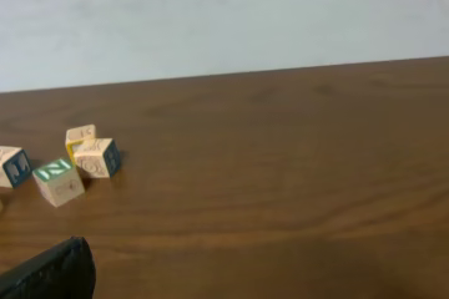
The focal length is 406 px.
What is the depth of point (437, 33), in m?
0.609
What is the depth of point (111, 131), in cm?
48.9
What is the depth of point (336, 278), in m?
0.290
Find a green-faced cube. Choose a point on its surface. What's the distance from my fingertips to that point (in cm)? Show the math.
Where the fingertips would meet: pixel (285, 271), depth ≈ 9.5 cm
Green-faced cube: pixel (56, 181), depth ≈ 36.5 cm
Forward = object depth − fingertip depth = 36.5 − 9.5 = 27.0 cm
Right of the fingertips ≈ -20.8 cm
Down from the fingertips ≈ 1.8 cm
Straight-line distance = √(forward² + right² + down²) = √(27.0² + (-20.8)² + 1.8²) = 34.1 cm
